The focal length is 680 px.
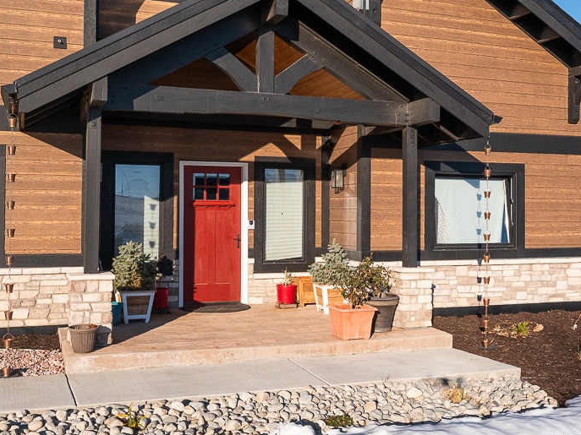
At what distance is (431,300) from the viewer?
361 inches

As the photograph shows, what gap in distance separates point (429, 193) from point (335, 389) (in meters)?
4.80

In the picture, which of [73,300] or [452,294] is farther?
[452,294]

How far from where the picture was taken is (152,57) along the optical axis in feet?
24.9

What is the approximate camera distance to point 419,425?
19.0 feet

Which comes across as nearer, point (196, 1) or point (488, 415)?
point (488, 415)

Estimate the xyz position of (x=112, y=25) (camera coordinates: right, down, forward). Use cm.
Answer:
(-241, -261, 930)

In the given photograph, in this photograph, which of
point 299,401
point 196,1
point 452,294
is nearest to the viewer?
point 299,401

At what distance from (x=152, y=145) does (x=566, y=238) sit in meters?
6.82

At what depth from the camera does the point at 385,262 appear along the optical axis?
10225 mm

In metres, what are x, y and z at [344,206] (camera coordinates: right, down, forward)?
(0.82, -0.17, 10.21)

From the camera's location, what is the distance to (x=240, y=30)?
7.94 m

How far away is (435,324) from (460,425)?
3.86m

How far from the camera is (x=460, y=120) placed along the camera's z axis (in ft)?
27.8

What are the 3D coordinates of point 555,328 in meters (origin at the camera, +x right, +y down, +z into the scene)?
(3.81, 1.59, 9.68)

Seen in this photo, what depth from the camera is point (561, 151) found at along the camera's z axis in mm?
11112

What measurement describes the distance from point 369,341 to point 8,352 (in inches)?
161

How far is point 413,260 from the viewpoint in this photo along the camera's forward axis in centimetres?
891

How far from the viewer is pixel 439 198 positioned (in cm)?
1067

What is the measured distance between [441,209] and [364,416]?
17.5ft

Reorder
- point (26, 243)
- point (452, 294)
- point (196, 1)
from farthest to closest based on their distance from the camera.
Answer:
point (452, 294), point (26, 243), point (196, 1)

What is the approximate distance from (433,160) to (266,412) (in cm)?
577
